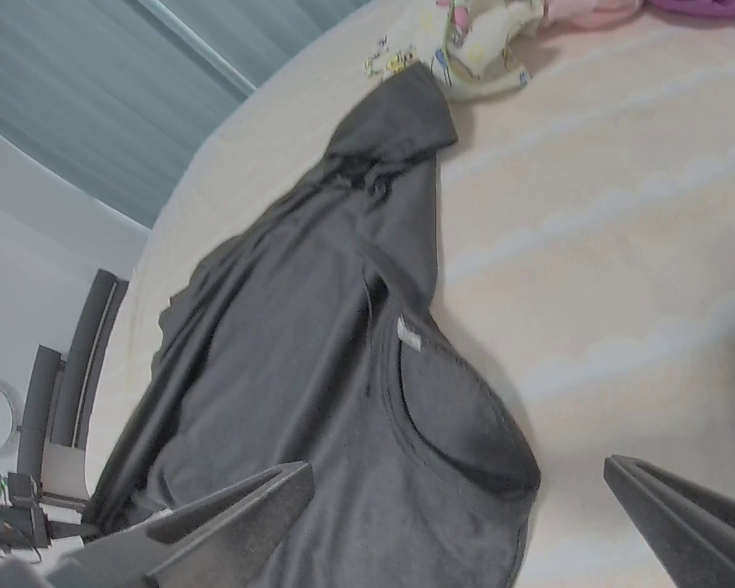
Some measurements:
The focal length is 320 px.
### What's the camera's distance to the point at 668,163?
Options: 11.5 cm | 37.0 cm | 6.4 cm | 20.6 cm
11.5 cm

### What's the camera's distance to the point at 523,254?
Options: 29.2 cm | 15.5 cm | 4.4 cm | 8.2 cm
15.5 cm

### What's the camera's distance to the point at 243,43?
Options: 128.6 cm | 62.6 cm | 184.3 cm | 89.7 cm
128.6 cm

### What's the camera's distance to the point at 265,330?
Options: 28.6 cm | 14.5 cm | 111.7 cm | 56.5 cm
28.6 cm

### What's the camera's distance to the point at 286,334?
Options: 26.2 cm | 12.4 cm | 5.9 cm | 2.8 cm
26.2 cm

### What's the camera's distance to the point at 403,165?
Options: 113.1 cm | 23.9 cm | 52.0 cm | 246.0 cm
23.9 cm

